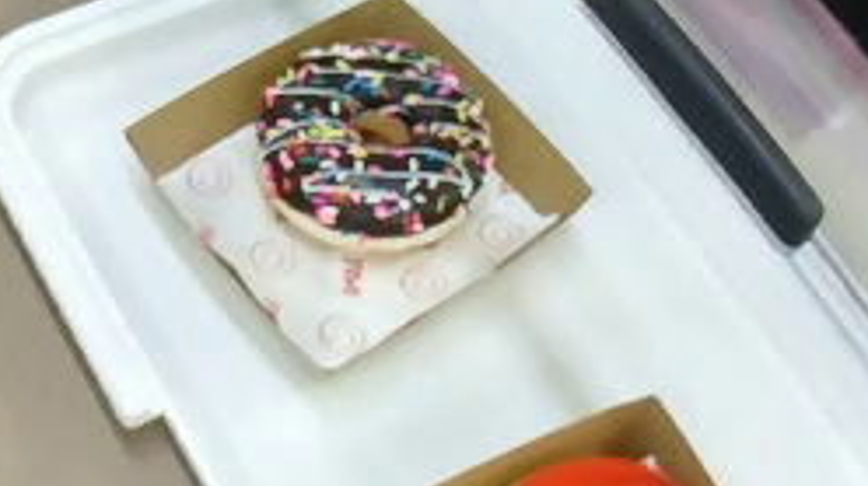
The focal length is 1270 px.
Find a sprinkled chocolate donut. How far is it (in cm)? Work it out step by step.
Location: (369, 127)
Edges: (265, 161), (487, 131)
Span in the image = √((487 - 265)² + (161 - 131)²) = 224 px
Real span ≈ 8.9 cm
Distance = focal length · real span / span in the image = 1270 · 8.9 / 224 = 50.5 cm
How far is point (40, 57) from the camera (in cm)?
51.0
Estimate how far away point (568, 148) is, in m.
0.545
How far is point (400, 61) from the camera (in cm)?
51.1
